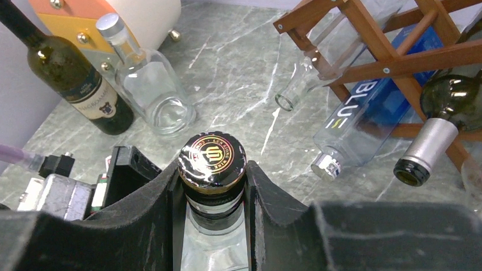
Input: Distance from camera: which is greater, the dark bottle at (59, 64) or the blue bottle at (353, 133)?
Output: The dark bottle.
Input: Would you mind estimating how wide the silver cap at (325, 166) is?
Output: 34 mm.
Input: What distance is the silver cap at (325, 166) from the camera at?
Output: 350 mm.
